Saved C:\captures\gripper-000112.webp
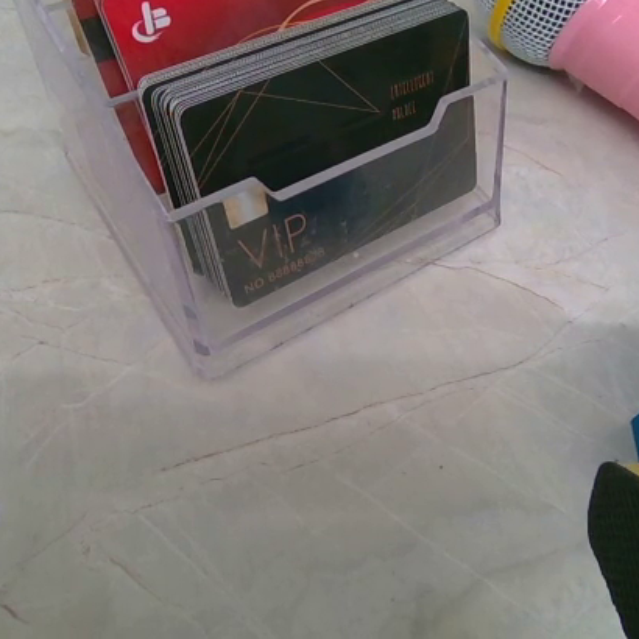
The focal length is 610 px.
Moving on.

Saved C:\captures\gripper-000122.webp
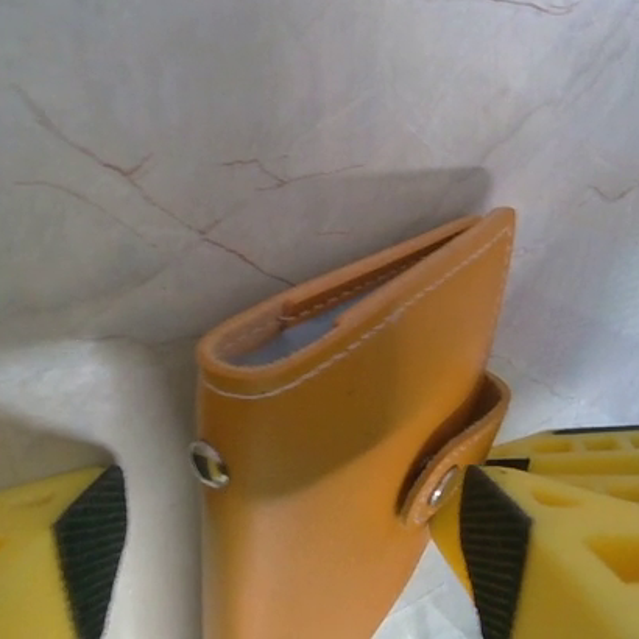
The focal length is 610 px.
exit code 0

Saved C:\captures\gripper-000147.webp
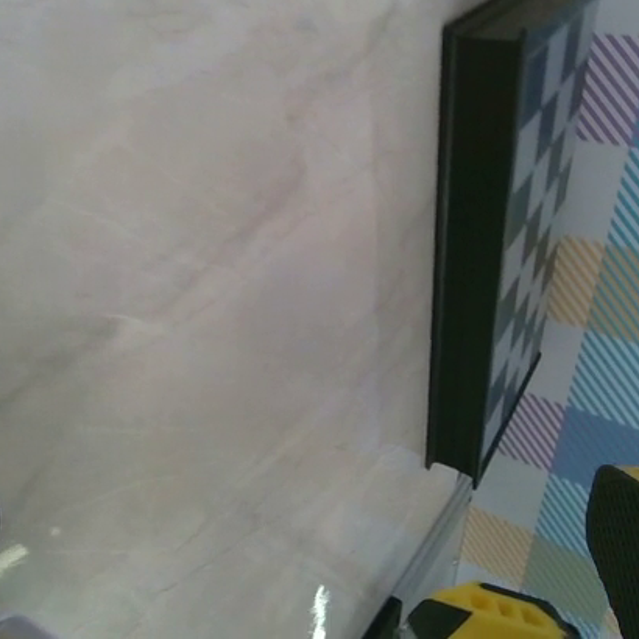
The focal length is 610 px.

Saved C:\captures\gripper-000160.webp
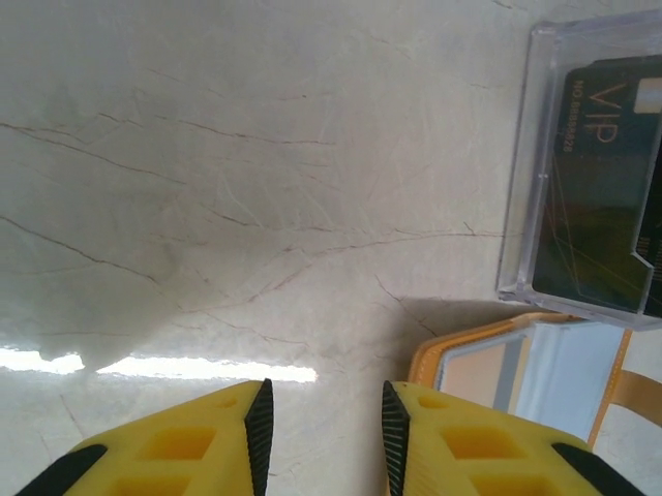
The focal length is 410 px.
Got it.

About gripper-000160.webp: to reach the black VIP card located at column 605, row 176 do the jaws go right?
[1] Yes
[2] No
[1]

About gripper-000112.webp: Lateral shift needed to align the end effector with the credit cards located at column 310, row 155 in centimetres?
0.5 cm right

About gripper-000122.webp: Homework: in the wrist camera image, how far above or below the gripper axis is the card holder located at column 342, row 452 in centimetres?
0.6 cm up

